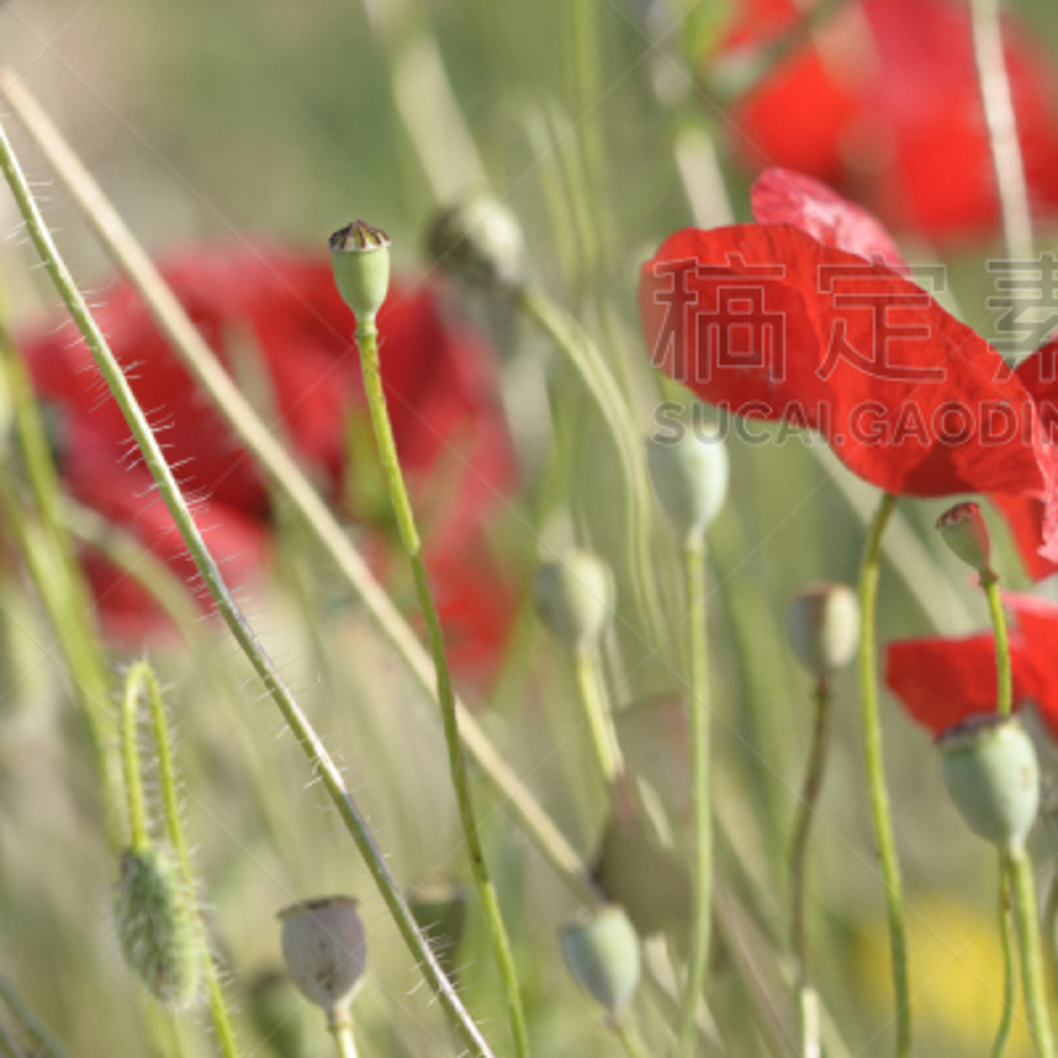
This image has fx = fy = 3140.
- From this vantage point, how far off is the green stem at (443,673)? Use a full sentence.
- The depth of the green stem at (443,673) is 26.8 cm.
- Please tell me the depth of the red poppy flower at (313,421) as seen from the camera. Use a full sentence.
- The depth of the red poppy flower at (313,421) is 41.3 cm.
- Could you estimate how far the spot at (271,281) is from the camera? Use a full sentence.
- The image puts the spot at (271,281) at a depth of 40.3 cm.
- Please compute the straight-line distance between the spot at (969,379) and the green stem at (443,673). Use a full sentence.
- Between the spot at (969,379) and the green stem at (443,673), the distance is 5.1 cm.
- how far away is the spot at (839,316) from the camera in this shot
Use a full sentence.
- Measured from the camera, the spot at (839,316) is 27.1 cm away.
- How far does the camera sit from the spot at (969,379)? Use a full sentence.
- From the viewpoint of this photo, the spot at (969,379) is 26.9 cm away.
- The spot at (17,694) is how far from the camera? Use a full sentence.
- The range from the camera to the spot at (17,694) is 35.8 cm.
